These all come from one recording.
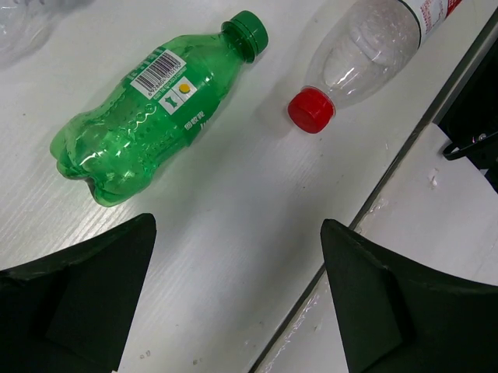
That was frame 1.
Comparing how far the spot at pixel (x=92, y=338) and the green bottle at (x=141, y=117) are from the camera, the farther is the green bottle at (x=141, y=117).
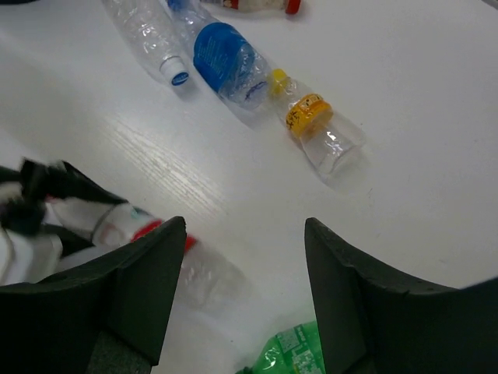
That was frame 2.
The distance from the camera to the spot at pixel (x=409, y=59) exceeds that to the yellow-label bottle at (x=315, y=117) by 0.081 m.
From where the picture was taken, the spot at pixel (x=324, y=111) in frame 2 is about 0.357 m away.
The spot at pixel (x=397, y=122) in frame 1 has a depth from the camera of 0.285 m.
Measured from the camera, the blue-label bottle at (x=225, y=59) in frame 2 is 0.371 m away.
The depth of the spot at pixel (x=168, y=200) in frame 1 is 0.237 m.
